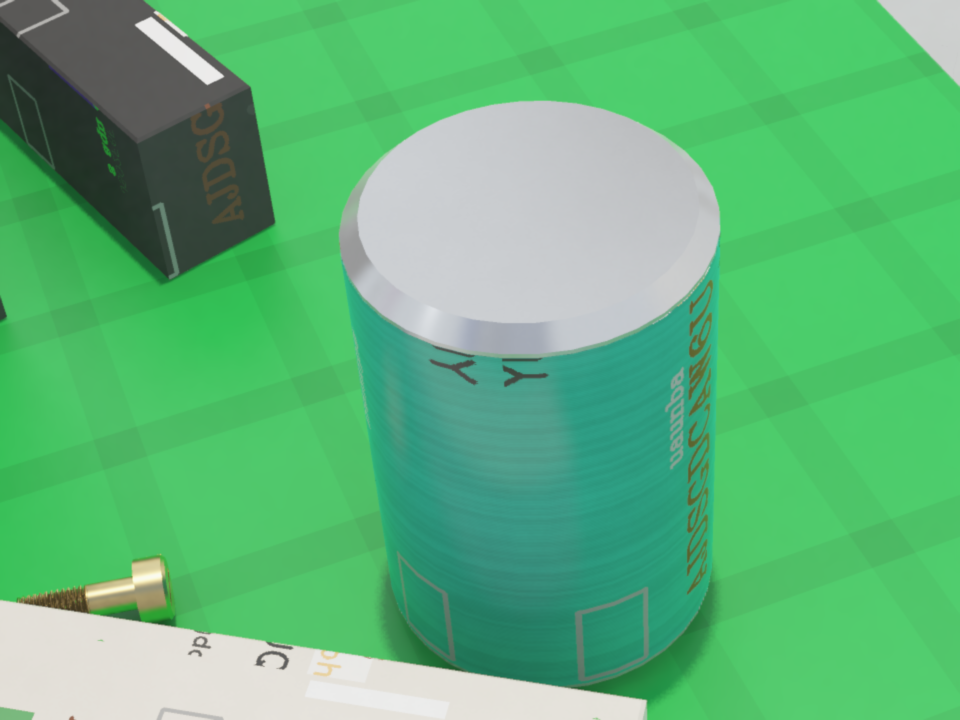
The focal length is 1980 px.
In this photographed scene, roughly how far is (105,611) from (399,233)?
0.420 feet

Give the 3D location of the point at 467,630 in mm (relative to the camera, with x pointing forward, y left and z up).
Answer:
(423, 3, -58)

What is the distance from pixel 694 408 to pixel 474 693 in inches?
2.78

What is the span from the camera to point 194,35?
24.49 inches

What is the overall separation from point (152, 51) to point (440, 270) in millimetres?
193

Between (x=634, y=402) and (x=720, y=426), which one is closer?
(x=634, y=402)

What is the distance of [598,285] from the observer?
1.198 ft

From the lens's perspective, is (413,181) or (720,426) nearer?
(413,181)

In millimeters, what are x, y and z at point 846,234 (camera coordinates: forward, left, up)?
(535, -99, 34)

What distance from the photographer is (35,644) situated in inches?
15.73

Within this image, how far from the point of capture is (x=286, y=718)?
0.38 meters

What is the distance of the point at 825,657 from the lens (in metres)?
0.44

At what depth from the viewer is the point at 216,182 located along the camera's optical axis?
1.742 feet

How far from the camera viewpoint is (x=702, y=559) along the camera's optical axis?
43.3 centimetres

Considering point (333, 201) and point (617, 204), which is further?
point (333, 201)

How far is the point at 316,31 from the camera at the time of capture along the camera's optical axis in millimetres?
619

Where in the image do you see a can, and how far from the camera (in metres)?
(539, 385), 0.365 metres

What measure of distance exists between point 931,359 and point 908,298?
2.3 cm
